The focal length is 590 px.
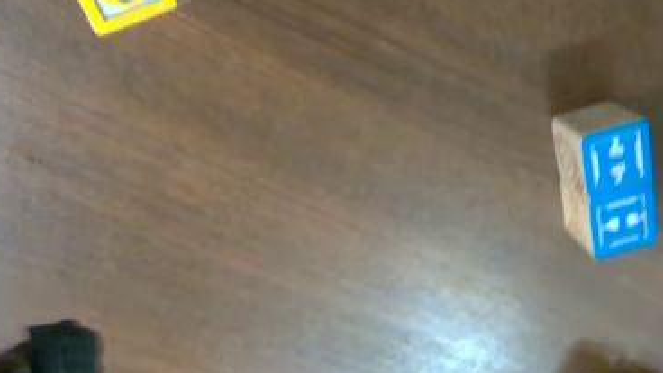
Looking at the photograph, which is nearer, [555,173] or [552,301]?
[555,173]

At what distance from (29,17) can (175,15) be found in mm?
56

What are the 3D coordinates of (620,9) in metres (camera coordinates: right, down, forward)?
(0.128, -0.078, 0.244)

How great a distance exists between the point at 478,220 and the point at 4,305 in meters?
0.222

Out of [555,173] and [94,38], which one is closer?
[94,38]

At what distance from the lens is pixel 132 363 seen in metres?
0.297

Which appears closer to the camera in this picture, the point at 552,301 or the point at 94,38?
the point at 94,38

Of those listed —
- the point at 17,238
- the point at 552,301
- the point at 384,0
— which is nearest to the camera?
the point at 384,0

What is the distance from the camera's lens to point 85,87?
0.247m

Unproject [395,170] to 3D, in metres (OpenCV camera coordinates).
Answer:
(0.030, -0.008, 0.267)

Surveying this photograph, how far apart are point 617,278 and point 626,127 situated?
0.323 ft

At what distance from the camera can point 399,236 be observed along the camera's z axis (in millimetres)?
279

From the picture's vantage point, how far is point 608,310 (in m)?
0.301

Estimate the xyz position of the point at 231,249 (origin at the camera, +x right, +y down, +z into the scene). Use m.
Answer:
(-0.045, 0.029, 0.277)

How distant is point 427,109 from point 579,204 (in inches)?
3.15

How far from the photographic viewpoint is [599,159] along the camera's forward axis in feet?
0.775

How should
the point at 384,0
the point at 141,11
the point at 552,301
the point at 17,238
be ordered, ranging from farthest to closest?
the point at 552,301, the point at 17,238, the point at 384,0, the point at 141,11

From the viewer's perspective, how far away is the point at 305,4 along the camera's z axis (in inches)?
9.40

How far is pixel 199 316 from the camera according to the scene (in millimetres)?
289

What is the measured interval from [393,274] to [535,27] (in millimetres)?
133

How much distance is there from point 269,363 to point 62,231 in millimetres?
116

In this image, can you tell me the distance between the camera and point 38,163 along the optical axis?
0.258 meters

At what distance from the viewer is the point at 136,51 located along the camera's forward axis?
243mm
